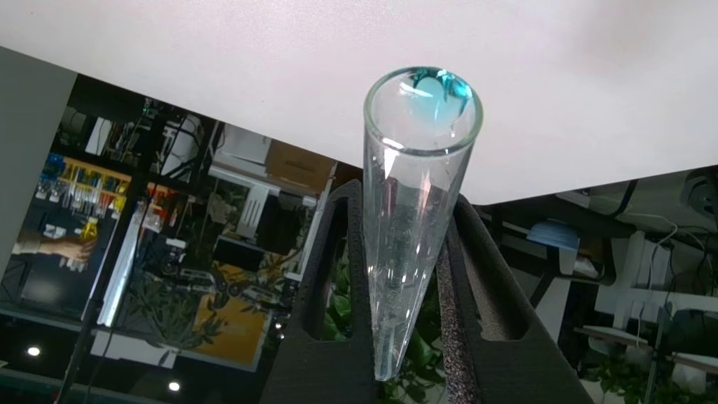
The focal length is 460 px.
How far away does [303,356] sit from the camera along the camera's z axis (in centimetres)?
7.9

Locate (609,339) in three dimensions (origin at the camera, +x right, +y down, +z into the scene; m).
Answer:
(1.626, 0.889, 2.949)

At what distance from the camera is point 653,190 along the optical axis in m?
2.16

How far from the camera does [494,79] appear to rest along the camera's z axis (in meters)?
0.23

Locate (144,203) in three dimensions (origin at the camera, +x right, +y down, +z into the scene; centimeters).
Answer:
(-94.3, 0.8, 203.1)

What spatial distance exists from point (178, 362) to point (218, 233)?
1445 millimetres

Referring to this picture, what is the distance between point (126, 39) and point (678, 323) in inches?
126.73

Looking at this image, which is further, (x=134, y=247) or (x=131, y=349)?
(x=131, y=349)

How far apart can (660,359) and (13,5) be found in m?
3.31

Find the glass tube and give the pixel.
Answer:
(411, 210)

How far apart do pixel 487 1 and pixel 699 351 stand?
3173 millimetres

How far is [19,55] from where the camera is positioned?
66.4cm

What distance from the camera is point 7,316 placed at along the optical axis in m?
3.26

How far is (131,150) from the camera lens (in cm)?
252.2

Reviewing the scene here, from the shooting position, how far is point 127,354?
10.653 ft

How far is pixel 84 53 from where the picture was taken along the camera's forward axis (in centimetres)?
38.6

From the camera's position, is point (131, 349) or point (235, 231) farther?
point (131, 349)

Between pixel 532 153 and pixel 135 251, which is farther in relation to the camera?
pixel 135 251
